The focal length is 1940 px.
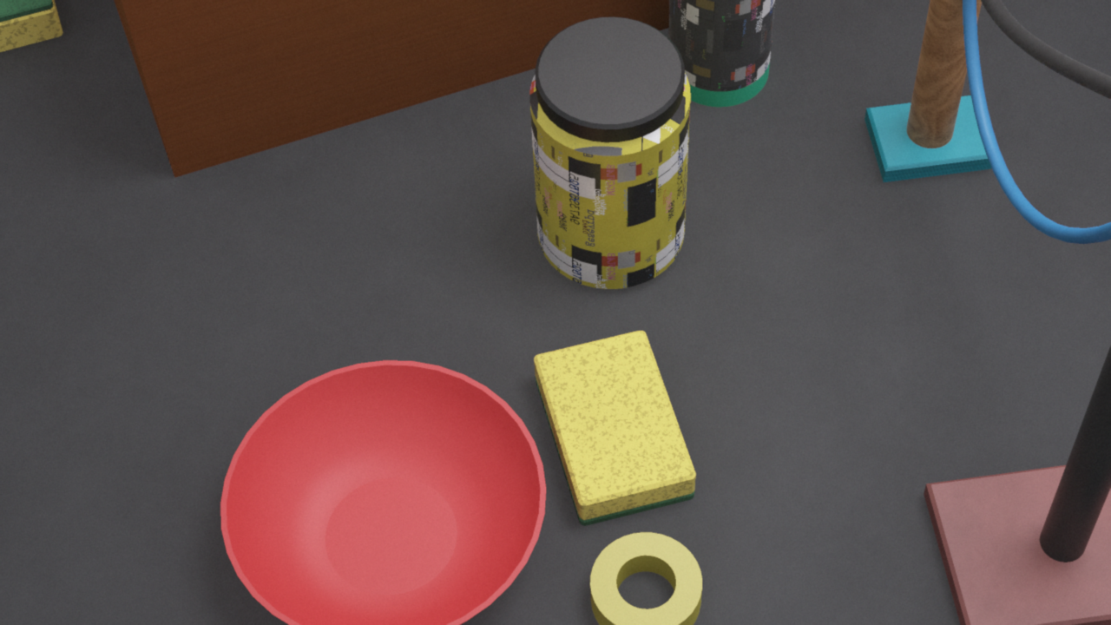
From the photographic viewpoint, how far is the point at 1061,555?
1034mm

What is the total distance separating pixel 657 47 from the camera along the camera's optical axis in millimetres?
1076

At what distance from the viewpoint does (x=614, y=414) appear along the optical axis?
1.087 meters

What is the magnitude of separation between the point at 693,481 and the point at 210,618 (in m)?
0.273

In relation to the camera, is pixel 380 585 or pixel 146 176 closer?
pixel 380 585

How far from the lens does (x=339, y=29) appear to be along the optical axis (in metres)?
1.177

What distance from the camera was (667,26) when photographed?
4.220 feet

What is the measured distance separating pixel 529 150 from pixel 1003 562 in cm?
39.8

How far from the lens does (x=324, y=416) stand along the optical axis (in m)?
1.089

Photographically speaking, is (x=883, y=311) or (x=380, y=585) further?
(x=883, y=311)

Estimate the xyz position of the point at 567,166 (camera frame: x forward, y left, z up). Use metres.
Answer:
(1.077, -0.007, 0.081)

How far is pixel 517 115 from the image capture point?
1249 mm

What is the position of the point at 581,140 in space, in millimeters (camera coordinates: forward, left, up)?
(1059, -14, 94)

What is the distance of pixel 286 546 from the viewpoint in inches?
41.79

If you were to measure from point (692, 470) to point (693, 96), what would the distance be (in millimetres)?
290

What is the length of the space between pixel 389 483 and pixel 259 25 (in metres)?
0.285

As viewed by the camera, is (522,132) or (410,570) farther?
(522,132)
